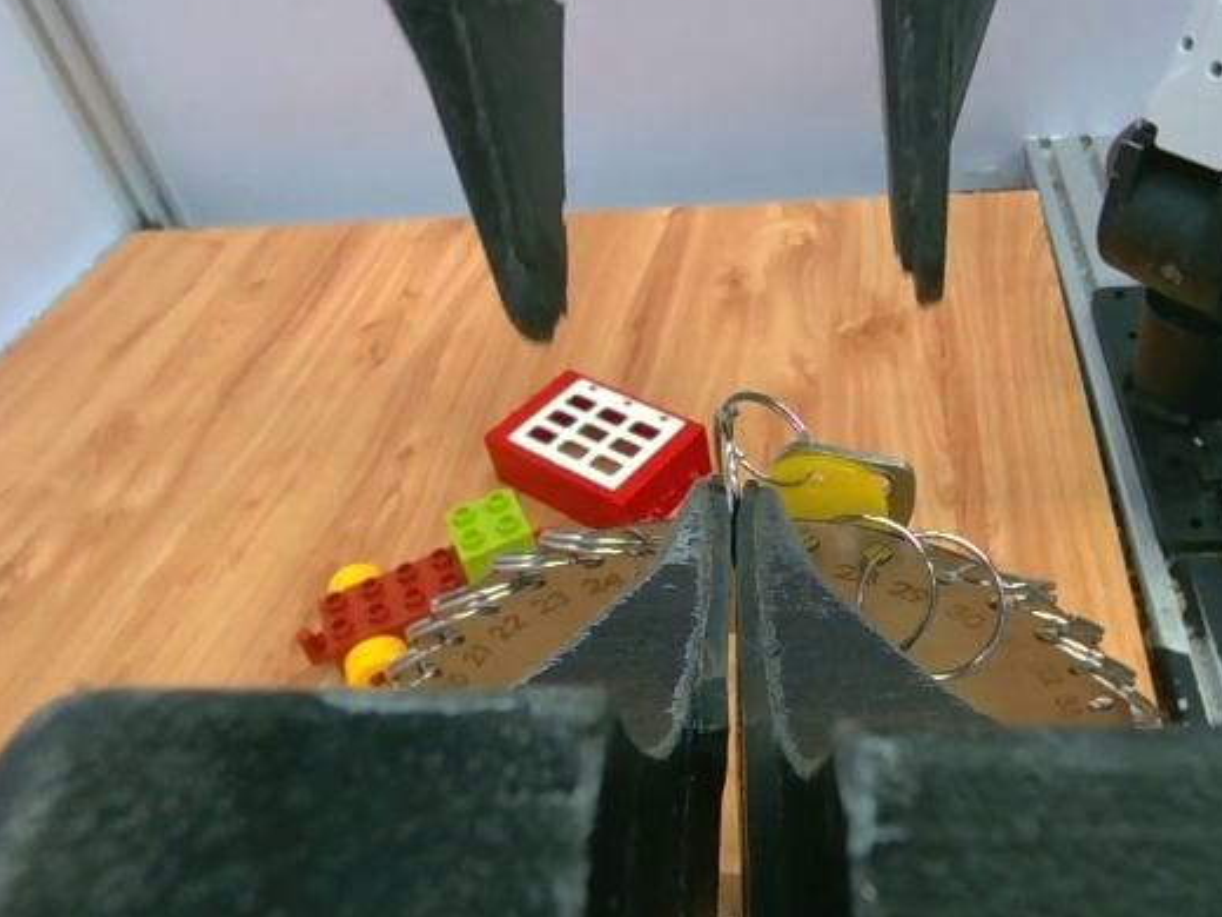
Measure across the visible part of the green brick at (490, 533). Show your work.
Physical span ≈ 3.2 cm
Edge pixels: (454, 549), (525, 518)
Span in the image = √((525 - 454)² + (549 - 518)²) = 77 px
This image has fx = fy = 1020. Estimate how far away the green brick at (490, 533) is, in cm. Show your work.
Distance = focal length · physical span / span in the image = 1020 · 3.2 / 77 = 42.4 cm
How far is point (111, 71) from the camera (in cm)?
79.4
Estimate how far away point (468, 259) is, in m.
0.720
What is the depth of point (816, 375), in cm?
57.6
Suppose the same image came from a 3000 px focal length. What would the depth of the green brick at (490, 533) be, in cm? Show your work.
Distance = focal length · physical span / span in the image = 3000 · 3.2 / 77 = 124.7 cm
